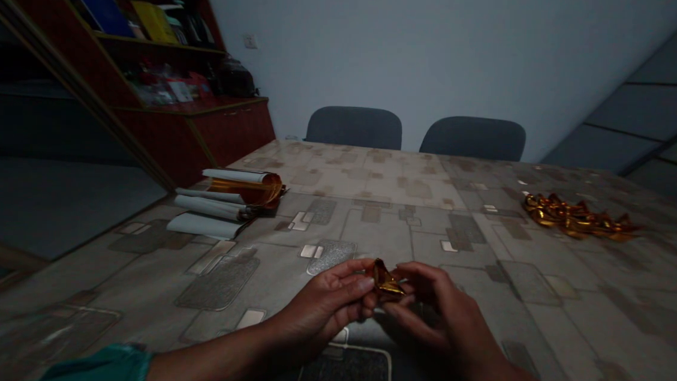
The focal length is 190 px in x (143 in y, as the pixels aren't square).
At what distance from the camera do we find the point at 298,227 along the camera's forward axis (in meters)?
0.370

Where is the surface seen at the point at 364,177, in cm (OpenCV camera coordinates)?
(7.6, -4.9, 52.9)

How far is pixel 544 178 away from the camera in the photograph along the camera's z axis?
21.05 inches

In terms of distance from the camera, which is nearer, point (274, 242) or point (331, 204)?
point (274, 242)

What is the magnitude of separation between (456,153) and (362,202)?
0.548m

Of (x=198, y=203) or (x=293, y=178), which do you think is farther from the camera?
(x=293, y=178)

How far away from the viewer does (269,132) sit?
5.982 feet

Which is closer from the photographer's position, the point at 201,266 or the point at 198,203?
the point at 201,266

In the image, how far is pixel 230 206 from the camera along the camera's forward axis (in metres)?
0.342

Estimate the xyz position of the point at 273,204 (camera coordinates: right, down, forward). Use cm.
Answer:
(-12.9, 3.8, 40.9)

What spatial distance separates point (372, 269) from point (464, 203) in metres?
0.354

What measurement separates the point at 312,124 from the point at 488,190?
2.356 feet

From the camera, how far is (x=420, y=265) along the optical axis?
0.185 meters

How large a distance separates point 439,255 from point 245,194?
1.324 feet

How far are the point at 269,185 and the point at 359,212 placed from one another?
0.208 meters

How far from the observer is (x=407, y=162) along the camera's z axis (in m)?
0.617

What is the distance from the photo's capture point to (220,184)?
1.454 ft

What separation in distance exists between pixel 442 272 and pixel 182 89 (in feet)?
5.699

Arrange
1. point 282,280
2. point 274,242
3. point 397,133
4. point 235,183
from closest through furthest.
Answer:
1. point 282,280
2. point 274,242
3. point 235,183
4. point 397,133

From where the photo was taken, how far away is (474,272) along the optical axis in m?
0.279

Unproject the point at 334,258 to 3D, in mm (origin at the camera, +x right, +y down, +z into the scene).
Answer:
(-4, 143, 309)

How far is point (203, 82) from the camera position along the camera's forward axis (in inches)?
55.76

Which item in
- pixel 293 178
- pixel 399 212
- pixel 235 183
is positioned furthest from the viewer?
pixel 293 178
